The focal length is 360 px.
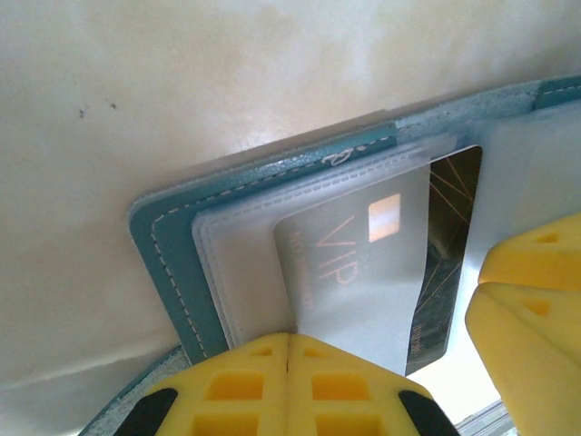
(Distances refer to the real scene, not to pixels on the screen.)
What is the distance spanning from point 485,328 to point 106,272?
83 millimetres

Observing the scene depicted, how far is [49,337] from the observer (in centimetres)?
7.0

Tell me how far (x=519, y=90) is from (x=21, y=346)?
12.2cm

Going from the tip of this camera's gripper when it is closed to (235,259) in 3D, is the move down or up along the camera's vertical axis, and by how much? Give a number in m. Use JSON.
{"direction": "up", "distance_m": 0.027}

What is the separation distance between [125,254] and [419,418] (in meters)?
0.06

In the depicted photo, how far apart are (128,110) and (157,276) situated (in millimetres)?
31

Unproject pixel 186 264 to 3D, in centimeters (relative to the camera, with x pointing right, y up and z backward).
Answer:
(-1.9, -0.8, -7.0)

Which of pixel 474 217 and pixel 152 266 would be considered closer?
pixel 152 266

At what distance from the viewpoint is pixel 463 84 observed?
83 millimetres

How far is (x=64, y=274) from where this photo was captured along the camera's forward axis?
0.07 meters

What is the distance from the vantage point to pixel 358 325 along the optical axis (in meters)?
0.10

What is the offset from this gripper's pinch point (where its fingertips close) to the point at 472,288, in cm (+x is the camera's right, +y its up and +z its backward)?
(5.8, 1.3, -1.7)

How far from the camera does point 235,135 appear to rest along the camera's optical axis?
6.6 centimetres

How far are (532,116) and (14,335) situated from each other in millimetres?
121

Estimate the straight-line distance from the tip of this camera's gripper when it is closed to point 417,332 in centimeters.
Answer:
4.4

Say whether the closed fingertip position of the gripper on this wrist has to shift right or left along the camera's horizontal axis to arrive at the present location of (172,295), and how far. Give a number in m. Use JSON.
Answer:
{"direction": "left", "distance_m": 0.024}

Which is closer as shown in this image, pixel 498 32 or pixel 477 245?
pixel 498 32

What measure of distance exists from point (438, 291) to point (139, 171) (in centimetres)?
8.8

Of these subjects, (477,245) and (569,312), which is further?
(477,245)

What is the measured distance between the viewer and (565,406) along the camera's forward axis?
6.2 centimetres

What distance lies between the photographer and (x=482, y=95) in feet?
0.27

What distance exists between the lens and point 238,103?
6.3cm

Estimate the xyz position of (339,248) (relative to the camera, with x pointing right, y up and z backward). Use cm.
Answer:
(1.3, -0.6, -8.1)

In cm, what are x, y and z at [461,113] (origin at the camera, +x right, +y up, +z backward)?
(4.0, 2.4, -8.1)

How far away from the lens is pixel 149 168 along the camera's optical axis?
62mm
